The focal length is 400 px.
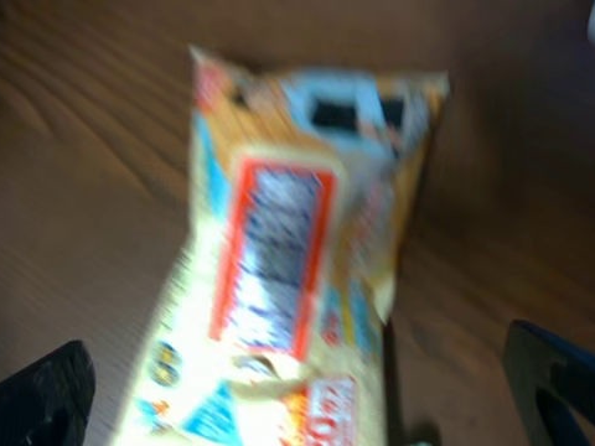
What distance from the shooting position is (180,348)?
17.7 cm

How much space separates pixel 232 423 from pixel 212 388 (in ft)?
0.056

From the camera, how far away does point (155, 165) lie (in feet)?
0.766

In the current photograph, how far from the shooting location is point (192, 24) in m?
0.245

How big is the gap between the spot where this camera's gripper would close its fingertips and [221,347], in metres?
0.087

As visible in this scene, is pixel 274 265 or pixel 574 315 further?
pixel 574 315

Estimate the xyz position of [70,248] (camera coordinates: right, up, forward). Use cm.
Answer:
(-13.3, -1.5, 23.0)

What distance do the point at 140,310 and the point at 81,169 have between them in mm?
93

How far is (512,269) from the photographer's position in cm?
21.2

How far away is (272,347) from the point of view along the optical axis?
0.173 metres

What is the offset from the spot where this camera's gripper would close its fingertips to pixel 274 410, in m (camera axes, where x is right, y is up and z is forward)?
(-0.007, -0.047, 0.078)

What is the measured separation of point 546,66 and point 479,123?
5.0 cm

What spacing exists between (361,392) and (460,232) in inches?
3.91

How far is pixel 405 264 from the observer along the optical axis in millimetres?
216

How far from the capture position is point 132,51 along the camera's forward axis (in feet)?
0.803

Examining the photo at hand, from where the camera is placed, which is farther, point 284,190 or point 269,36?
point 269,36

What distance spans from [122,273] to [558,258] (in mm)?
236

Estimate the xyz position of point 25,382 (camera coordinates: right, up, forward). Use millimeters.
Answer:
(-50, -29, 72)

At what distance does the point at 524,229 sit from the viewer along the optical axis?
0.703 ft

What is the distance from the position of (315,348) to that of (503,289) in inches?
4.25

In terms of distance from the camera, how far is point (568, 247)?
21.2 centimetres

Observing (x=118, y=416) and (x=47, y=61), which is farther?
(x=47, y=61)

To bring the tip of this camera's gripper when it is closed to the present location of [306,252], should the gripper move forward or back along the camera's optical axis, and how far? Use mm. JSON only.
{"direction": "forward", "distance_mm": 83}

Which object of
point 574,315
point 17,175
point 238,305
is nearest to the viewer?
point 238,305

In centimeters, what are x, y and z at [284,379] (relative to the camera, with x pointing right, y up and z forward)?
(-0.6, -6.8, 17.4)

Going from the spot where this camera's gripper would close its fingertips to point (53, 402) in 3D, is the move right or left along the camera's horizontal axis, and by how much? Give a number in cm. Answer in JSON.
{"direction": "left", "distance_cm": 4.4}

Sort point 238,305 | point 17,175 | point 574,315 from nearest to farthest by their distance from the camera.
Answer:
point 238,305, point 574,315, point 17,175
